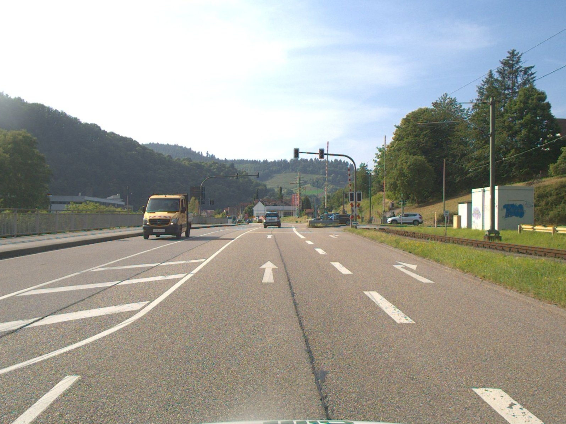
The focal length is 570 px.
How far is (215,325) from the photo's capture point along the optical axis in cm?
747

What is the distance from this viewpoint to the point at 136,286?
1092cm

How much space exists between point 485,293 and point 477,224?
33655 millimetres

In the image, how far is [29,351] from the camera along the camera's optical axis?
19.5ft

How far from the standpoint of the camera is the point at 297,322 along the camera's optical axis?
7783 millimetres

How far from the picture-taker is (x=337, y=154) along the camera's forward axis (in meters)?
46.0

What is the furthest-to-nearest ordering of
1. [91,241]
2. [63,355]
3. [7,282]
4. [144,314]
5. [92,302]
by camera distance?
[91,241], [7,282], [92,302], [144,314], [63,355]

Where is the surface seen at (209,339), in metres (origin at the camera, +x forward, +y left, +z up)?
(6.64, 0.86, -1.41)

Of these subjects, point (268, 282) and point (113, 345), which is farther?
point (268, 282)

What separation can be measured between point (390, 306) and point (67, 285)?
6055 mm

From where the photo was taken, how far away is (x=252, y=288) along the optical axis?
1087 centimetres

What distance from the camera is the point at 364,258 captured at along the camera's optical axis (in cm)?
1750

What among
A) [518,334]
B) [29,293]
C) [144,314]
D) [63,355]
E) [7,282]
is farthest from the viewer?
[7,282]

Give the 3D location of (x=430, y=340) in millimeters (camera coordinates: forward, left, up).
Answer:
(6675, -1720, -1427)

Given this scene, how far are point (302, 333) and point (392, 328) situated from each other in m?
1.18

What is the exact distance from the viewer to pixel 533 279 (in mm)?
10336

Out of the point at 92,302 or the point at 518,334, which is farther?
the point at 92,302

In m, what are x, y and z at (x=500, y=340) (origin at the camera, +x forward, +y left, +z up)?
(6.63, -2.52, -1.42)

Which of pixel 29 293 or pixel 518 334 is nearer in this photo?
pixel 518 334

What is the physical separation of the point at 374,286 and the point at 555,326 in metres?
4.20

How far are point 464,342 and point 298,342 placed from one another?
6.28ft

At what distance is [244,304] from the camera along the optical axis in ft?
29.9

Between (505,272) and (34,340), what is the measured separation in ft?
28.4
